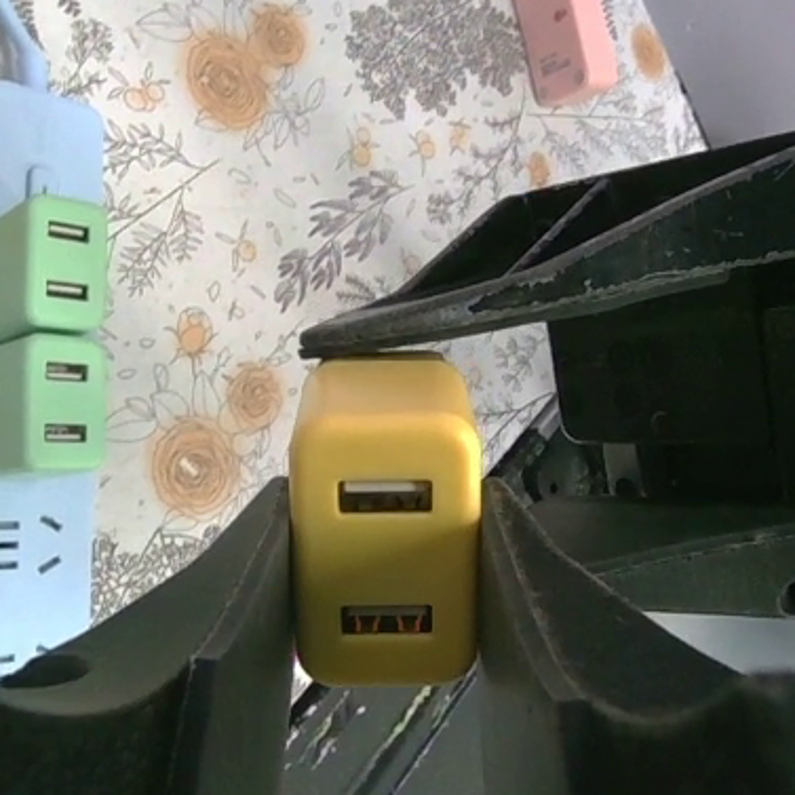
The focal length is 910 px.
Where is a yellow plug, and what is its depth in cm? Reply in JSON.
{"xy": [382, 456], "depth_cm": 11.9}
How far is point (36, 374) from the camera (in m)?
0.259
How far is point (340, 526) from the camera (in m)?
0.120
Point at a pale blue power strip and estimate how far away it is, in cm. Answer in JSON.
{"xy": [15, 530], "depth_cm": 29.4}
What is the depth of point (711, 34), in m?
0.709
